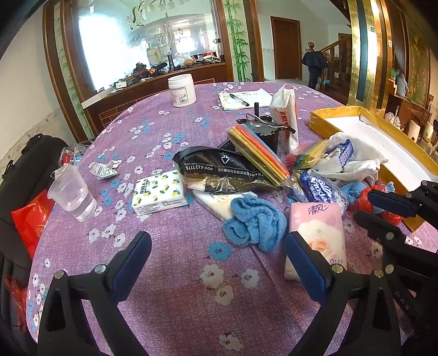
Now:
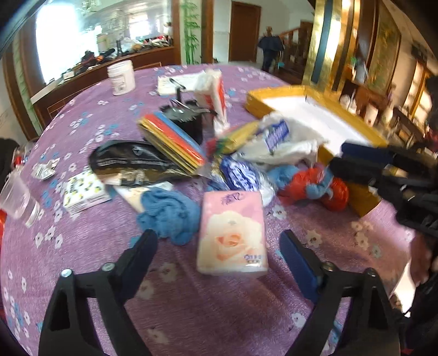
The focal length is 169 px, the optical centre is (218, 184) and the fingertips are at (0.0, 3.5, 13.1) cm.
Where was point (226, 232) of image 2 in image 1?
[314, 239]
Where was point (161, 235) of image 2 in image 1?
[252, 241]
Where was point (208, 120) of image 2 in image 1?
[281, 136]
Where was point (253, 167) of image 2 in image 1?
[328, 182]
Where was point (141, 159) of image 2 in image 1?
[227, 168]
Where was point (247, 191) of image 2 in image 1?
[328, 203]
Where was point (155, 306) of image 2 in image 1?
[233, 312]
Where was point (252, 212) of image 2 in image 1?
[334, 222]
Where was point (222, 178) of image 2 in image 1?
[302, 192]
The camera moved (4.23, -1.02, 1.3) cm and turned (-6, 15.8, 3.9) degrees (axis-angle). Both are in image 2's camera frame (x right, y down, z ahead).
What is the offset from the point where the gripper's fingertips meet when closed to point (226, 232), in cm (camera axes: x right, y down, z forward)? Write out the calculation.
Same point in image 1: (314, 239)
Lens distortion: too large to triangulate
Depth by eye ≈ 13.4 cm
Right of the camera ≈ 0.6 cm
Down from the camera ≈ 4.0 cm
Offset = (right, down, depth) - fingertips = (0.6, 4.0, 13.4) - (0.0, 3.5, 13.1) = (0.6, 0.5, 0.3) cm
Between the fingers? yes
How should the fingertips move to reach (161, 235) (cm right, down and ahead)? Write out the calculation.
Same point in image 1: (252, 241)
Lens distortion: too large to triangulate
Depth by eye ≈ 13.8 cm
Right of the camera ≈ -5.0 cm
Down from the camera ≈ 4.5 cm
Offset = (right, down, depth) - fingertips = (-5.0, 4.5, 13.8) - (0.0, 3.5, 13.1) = (-5.0, 1.0, 0.7) cm
Between the fingers? maybe
